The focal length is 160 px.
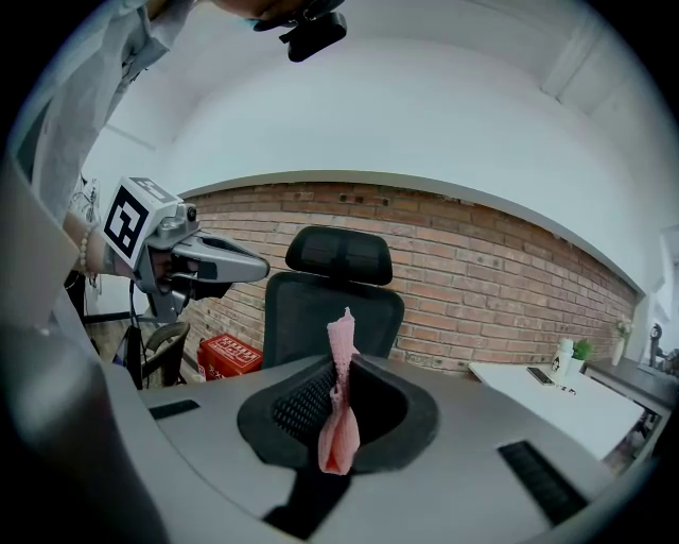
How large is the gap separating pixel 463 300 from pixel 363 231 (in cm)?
56.5

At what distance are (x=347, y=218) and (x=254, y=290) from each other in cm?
64.7

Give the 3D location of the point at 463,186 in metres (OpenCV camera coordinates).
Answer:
(0.495, -0.345, 0.518)

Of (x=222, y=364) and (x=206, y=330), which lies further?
(x=206, y=330)

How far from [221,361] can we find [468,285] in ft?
4.05

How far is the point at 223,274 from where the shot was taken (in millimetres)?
147

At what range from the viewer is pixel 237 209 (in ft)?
3.05

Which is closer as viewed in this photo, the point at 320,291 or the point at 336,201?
the point at 320,291

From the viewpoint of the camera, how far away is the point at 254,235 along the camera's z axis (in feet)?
2.86

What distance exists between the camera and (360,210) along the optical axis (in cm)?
75.1

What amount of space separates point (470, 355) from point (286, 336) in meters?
0.83

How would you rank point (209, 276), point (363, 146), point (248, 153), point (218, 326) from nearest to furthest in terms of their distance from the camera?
point (209, 276) < point (363, 146) < point (248, 153) < point (218, 326)

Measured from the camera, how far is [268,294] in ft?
2.00

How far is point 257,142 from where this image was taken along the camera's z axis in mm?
742

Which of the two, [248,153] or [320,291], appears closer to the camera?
[320,291]

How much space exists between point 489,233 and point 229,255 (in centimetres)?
98.1

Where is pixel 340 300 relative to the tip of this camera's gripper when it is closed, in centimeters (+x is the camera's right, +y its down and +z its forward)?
(-0.3, 6.5, 52.1)

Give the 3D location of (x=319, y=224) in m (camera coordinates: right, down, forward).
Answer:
(-0.115, -0.233, 0.786)

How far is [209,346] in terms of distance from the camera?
676 millimetres

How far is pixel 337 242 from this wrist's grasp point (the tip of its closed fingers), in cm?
49.0

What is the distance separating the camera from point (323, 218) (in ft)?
2.58

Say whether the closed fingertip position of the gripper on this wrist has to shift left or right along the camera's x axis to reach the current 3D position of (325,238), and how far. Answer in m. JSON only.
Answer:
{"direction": "left", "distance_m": 0.057}

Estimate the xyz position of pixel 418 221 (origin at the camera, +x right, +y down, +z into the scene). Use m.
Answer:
(0.358, -0.231, 0.692)

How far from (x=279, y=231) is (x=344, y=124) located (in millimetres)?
652

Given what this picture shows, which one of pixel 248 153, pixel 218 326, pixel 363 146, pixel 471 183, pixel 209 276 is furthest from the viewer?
pixel 218 326

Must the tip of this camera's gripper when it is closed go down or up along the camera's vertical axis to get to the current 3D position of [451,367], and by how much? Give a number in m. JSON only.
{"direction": "down", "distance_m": 0.396}

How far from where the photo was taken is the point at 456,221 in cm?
65.3
